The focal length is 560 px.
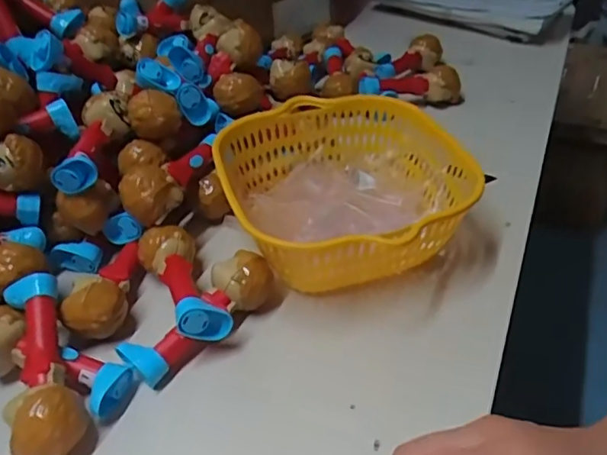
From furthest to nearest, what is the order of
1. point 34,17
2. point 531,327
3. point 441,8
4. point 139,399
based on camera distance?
point 531,327
point 441,8
point 34,17
point 139,399

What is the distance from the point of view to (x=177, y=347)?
393mm

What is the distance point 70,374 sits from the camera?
374 millimetres

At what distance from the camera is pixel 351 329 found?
0.441 m

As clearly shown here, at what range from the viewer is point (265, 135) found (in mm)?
518

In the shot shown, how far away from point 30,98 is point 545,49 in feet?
2.354

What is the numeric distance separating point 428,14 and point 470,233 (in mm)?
535

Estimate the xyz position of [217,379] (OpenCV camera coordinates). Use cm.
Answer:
(-6.2, 10.9, 40.0)

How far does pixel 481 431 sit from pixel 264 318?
0.193 meters

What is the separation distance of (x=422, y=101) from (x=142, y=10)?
1.188ft

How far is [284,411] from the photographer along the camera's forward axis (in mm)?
407

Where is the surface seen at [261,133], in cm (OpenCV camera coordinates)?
(-3.9, -8.7, 51.5)

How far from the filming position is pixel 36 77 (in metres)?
0.486

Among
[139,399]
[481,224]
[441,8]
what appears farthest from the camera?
[441,8]

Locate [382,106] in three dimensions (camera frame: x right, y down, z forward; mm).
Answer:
(75, -115, 530)

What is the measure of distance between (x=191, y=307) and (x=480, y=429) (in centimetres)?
19.5

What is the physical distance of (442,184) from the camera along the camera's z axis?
47.4cm

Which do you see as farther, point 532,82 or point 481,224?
point 532,82

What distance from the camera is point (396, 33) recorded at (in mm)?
930

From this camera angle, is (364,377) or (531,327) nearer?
(364,377)

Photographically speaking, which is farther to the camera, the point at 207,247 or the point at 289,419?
the point at 207,247

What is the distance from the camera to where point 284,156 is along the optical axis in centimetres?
53.1

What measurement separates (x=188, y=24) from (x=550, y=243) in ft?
4.253
